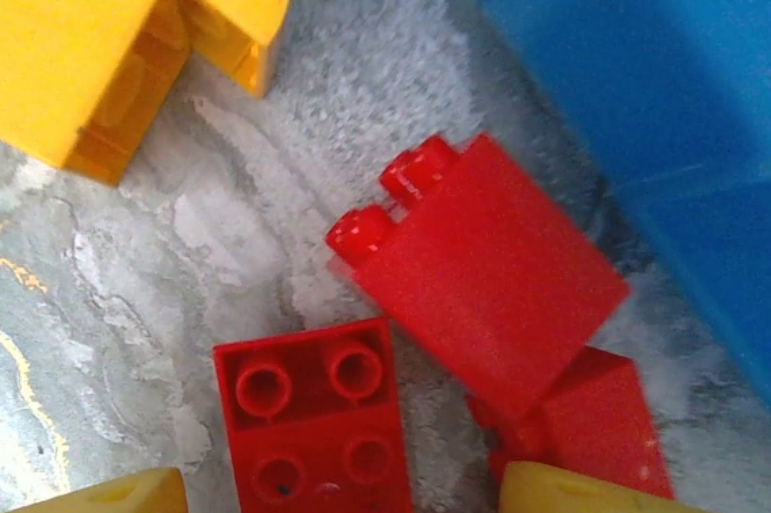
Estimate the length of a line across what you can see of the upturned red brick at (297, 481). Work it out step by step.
Physical span ≈ 3.0 cm
Endpoints: (238, 491), (407, 465)
Span in the image = √((407 − 238)² + (491 − 465)²) = 171 px
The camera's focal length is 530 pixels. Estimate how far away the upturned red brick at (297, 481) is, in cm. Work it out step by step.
Distance from the camera = focal length × physical span ÷ span in the image = 530 × 3.0 ÷ 171 = 9.3 cm
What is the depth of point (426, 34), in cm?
11.1
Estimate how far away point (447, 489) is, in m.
0.122
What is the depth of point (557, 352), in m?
0.089
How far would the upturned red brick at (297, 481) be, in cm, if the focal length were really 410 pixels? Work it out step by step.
Distance from the camera = focal length × physical span ÷ span in the image = 410 × 3.0 ÷ 171 = 7.2 cm
